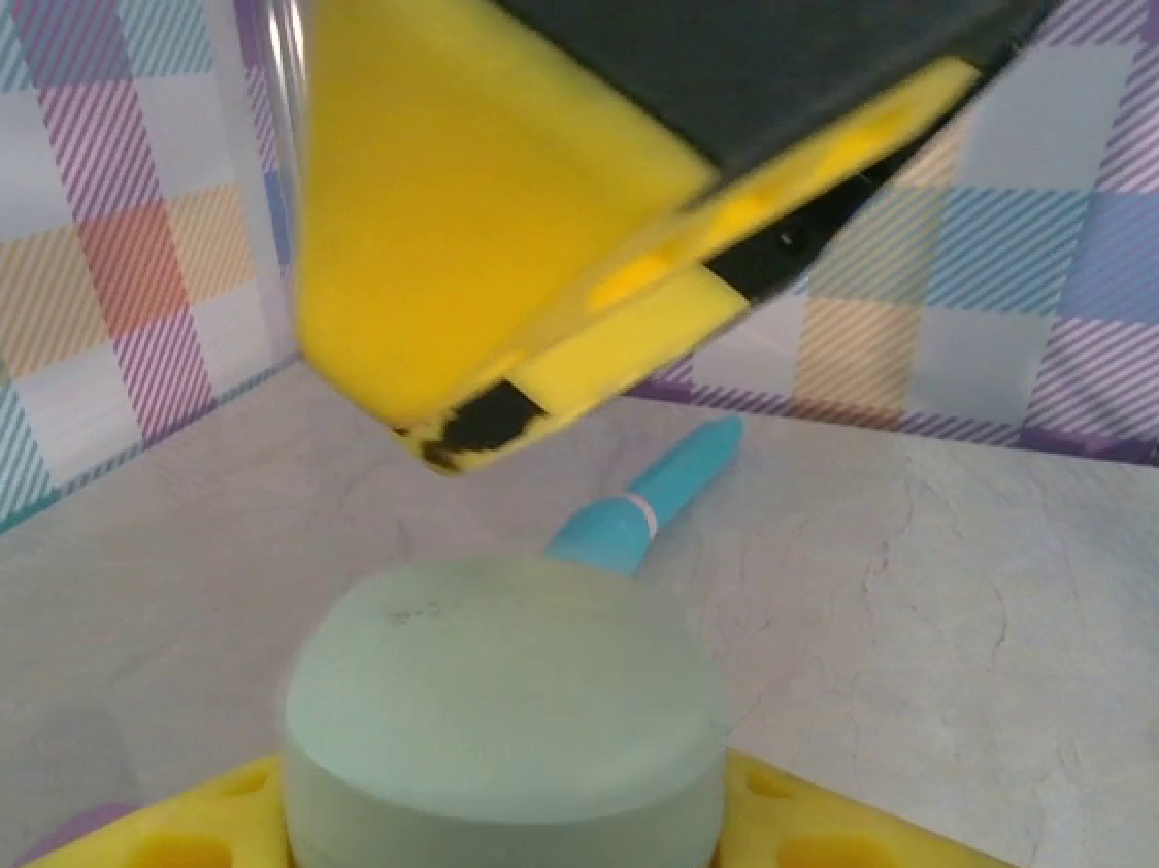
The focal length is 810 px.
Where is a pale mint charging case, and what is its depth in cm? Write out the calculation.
Position in the image: (504, 763)
Edges: (285, 774), (722, 774)
Apparent size = 722 - 285 = 437 px
Actual size ~ 3.6 cm
Distance = focal length * actual size / apparent size = 810 * 3.6 / 437 = 6.7 cm
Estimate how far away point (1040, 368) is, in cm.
61.1
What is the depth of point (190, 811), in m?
0.072
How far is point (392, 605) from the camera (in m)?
0.082
